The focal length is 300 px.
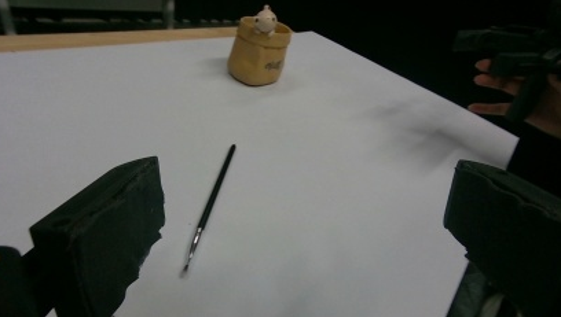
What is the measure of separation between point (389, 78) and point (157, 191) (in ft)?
2.033

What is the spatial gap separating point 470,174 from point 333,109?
1.219ft

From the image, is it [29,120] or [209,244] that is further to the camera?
[29,120]

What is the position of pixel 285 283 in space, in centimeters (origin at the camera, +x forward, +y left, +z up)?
(21.0, -0.3, -8.8)

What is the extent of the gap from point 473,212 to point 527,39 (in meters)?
0.414

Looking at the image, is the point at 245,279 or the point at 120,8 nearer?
the point at 245,279

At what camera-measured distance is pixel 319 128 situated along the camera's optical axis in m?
0.390

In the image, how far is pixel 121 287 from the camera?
0.068 meters

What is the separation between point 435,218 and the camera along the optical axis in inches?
12.13

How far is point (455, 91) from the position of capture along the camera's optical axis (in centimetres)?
69.0

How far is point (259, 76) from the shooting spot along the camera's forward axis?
42.4 centimetres

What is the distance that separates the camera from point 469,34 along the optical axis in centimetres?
38.8

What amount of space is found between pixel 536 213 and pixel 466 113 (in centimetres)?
60.9

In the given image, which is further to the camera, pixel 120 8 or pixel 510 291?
pixel 120 8

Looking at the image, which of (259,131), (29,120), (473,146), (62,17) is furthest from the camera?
(62,17)

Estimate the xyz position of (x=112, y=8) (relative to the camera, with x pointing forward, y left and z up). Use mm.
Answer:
(1582, 906, 806)

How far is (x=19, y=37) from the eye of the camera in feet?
1.350

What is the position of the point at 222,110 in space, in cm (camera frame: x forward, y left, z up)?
(36.2, 7.1, 5.8)

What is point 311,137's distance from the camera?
0.367m

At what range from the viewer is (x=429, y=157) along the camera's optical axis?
0.407m

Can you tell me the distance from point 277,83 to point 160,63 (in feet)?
0.564

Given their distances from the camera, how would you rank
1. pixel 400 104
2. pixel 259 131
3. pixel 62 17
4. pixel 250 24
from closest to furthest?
pixel 259 131 < pixel 250 24 < pixel 400 104 < pixel 62 17

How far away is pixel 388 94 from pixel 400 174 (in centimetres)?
24.3
